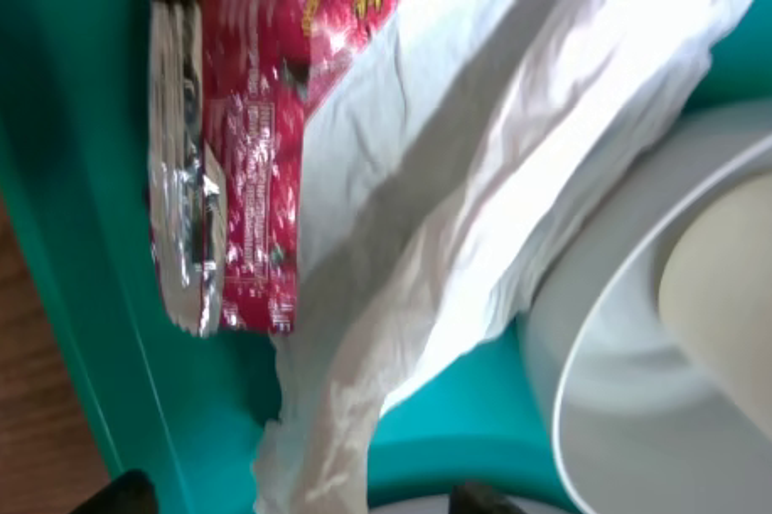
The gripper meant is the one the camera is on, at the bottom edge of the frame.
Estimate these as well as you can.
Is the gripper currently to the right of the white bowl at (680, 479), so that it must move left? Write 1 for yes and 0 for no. 0
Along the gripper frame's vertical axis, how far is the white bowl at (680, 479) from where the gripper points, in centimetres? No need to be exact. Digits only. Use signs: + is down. 5
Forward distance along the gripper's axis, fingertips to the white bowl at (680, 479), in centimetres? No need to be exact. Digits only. 5
